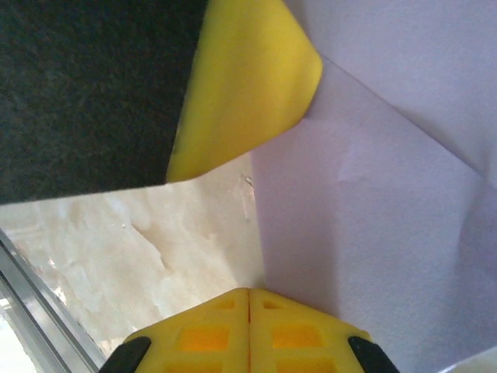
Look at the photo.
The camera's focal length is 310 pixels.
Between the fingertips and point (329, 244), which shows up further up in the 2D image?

Point (329, 244).

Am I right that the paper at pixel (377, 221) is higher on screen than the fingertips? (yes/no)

Yes.

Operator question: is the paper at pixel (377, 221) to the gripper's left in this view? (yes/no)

No.

